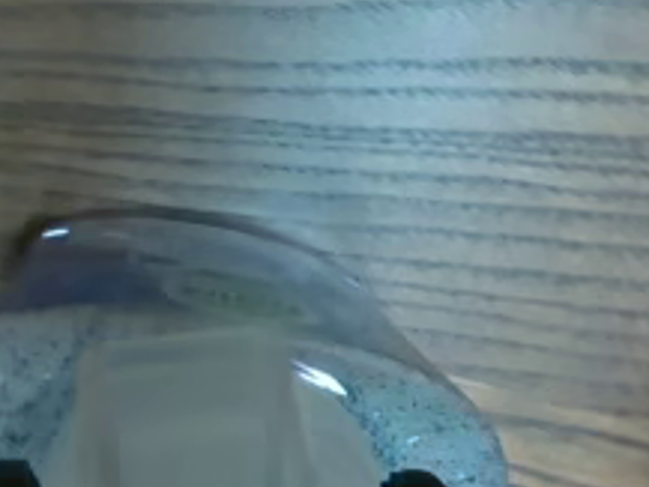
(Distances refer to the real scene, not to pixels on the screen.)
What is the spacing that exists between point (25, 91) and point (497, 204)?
111 mm

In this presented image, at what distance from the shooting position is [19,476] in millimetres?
88

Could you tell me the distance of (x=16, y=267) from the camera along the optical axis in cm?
21.4

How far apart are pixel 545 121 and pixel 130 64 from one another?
0.314 ft

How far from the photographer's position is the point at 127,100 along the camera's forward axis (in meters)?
0.212

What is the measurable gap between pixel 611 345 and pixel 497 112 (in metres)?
0.062

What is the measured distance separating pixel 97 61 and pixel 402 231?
3.12 inches

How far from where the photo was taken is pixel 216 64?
0.214 m

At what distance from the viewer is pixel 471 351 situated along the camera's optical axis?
0.770 ft

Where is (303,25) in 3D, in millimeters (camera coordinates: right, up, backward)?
(-5, 49, -215)

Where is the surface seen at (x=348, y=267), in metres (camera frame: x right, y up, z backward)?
(0.005, -0.005, -0.227)

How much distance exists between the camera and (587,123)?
0.230m

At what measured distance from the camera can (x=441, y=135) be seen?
0.225 m

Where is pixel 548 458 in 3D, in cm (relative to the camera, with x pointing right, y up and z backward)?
(5.2, -5.1, -24.2)

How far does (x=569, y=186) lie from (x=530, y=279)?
23 millimetres

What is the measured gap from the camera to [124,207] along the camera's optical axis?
0.709 ft

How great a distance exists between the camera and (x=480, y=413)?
0.238m
